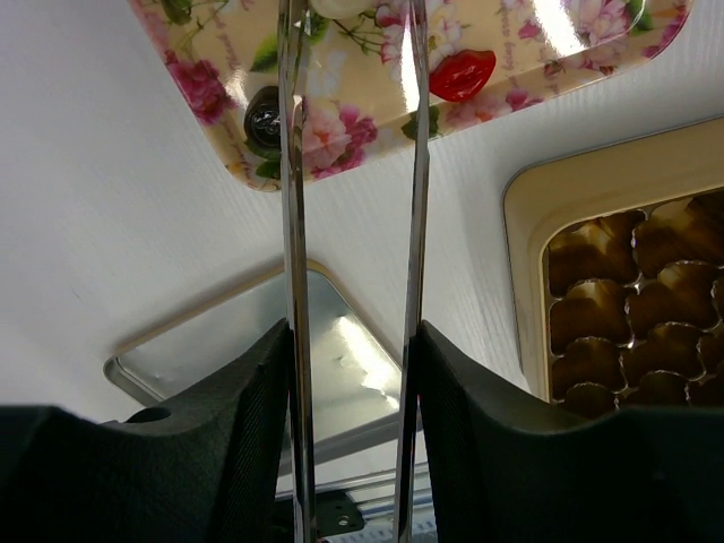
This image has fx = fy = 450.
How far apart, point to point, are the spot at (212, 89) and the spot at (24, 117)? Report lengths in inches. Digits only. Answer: 3.8
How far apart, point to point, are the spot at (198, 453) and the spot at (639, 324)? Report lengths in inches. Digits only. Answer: 10.1
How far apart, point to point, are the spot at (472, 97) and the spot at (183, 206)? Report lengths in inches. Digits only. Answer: 6.4
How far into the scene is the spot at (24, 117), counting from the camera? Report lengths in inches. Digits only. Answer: 8.4
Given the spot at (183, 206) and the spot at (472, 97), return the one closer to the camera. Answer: spot at (472, 97)
